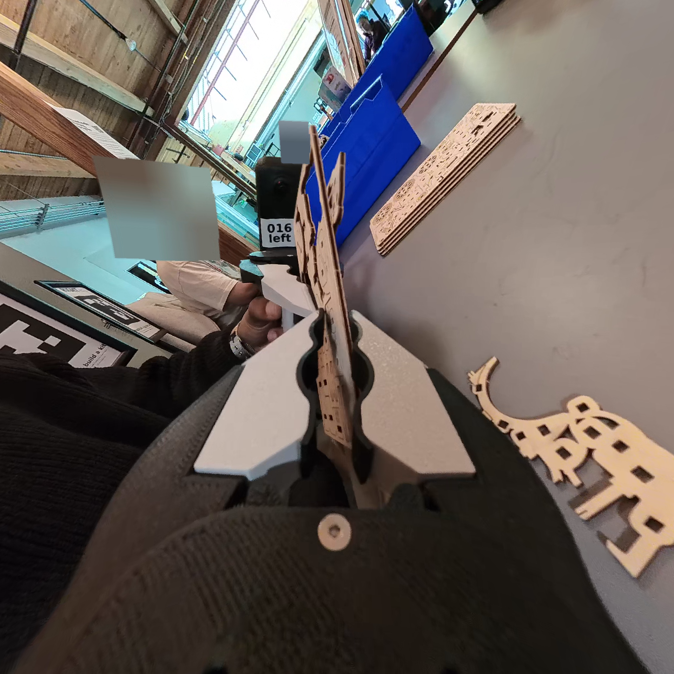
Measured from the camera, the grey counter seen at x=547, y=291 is 14.6 cm away.
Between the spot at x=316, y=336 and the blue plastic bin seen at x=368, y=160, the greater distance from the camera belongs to the blue plastic bin seen at x=368, y=160.
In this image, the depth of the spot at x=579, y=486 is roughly 9.7 cm.
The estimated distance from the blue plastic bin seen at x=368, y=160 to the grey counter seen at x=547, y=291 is 37.0 cm.
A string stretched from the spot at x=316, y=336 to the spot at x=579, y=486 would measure 10.6 cm.
